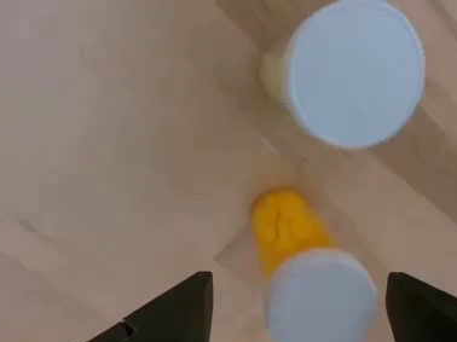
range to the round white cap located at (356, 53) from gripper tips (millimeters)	63
